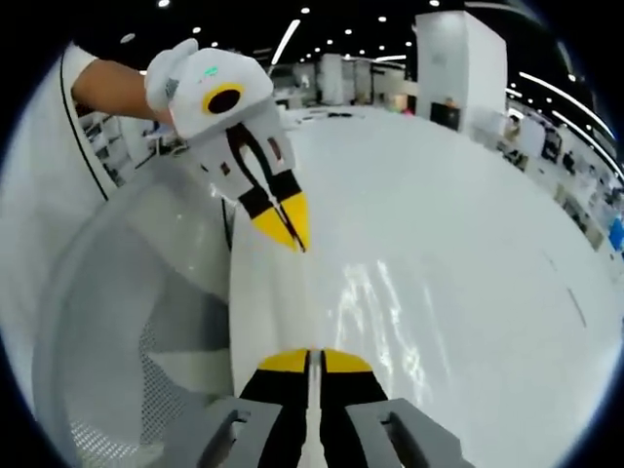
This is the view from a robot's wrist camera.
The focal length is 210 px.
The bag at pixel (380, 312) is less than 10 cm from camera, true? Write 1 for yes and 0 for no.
0
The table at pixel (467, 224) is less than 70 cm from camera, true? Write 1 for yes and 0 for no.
1
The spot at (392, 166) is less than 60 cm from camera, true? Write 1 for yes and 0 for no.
1
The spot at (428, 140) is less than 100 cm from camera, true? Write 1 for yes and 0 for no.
1
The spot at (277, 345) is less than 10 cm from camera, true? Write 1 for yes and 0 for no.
0
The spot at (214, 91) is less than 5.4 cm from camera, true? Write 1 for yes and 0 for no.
0
